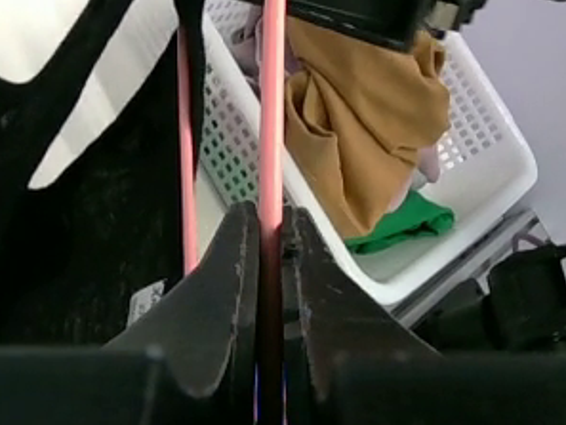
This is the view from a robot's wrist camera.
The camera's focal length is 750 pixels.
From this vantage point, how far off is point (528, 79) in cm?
87.4 cm
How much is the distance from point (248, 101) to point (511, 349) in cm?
28.7 cm
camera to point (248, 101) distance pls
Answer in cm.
47.9 cm
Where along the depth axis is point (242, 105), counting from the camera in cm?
47.8 cm
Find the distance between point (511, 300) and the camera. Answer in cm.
58.9 cm
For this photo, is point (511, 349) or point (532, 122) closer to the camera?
Point (511, 349)
